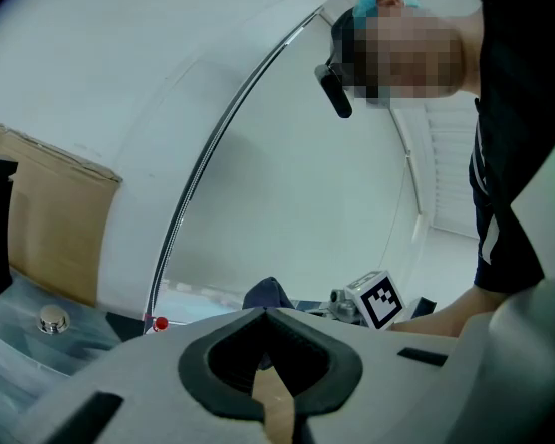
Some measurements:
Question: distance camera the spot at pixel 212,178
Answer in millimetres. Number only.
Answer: 431

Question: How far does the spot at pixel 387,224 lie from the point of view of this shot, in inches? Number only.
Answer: 51.8

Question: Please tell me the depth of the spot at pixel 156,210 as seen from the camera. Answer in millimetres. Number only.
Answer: 191

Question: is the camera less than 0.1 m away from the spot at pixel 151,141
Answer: no

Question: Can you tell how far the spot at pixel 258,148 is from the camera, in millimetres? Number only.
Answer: 503

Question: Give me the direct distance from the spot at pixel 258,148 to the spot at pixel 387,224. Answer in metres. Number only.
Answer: 1.417

